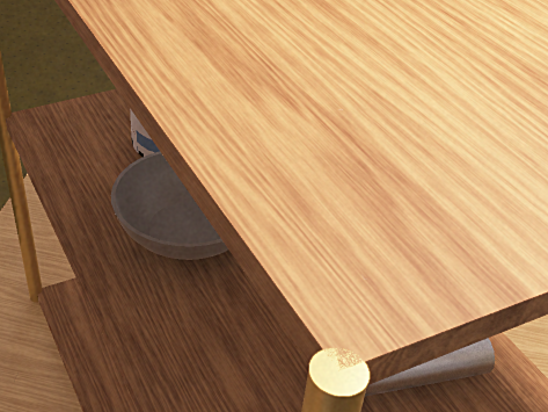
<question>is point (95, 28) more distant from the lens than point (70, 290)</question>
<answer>nope</answer>
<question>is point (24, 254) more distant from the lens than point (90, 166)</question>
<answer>yep</answer>
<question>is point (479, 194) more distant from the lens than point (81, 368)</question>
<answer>nope</answer>
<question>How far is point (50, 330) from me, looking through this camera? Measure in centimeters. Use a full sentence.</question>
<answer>In this image, the depth of point (50, 330) is roughly 80.0 cm.</answer>
